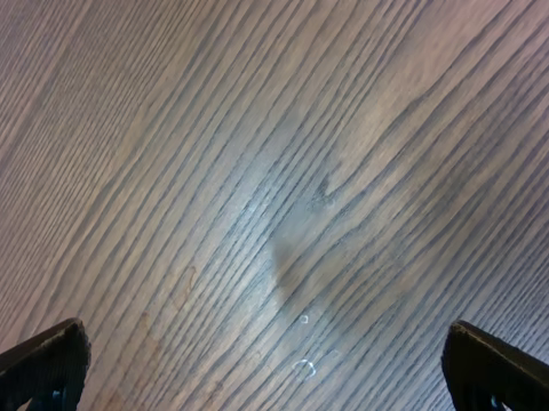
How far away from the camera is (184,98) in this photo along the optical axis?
0.231 m

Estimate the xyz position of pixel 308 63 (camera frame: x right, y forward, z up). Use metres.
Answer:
(0.019, 0.213, 0.082)

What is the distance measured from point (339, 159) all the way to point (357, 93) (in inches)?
1.49

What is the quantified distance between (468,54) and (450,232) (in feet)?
0.305

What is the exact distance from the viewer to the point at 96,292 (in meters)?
0.242

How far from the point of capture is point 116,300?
0.238m

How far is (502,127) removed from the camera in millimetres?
189

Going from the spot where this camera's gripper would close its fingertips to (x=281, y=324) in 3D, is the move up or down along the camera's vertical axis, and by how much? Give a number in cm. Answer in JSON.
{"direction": "down", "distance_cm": 3.4}

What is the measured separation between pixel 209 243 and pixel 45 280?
0.416 feet

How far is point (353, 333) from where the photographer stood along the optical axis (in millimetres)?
203

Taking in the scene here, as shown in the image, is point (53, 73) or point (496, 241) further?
point (53, 73)

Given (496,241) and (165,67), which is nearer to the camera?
(496,241)

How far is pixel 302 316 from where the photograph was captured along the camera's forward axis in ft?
0.689

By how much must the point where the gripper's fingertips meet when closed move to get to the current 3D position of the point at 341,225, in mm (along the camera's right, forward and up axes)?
(40, 112, 23)

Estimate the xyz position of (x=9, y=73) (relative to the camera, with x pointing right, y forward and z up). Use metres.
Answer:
(-0.194, 0.264, 0.097)

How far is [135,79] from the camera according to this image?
9.43 inches

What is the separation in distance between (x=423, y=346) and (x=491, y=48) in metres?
0.158

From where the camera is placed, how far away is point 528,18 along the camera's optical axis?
0.188 meters

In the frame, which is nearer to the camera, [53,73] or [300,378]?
[300,378]

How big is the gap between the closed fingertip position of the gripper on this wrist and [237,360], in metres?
0.137

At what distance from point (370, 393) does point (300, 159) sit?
0.133 meters

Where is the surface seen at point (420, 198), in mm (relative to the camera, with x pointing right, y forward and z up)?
(77, 197, 4)

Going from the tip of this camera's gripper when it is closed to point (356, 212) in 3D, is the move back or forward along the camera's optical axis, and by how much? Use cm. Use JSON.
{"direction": "forward", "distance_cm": 11.0}

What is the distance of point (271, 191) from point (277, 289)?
0.186ft

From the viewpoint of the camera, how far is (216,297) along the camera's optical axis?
0.729 feet
